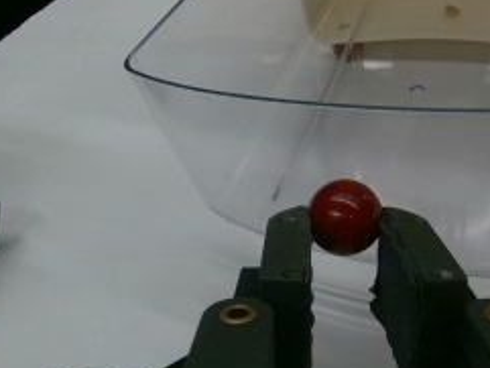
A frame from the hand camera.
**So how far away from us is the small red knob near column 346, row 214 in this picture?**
Approx. 4 inches

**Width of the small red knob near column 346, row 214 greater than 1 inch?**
No

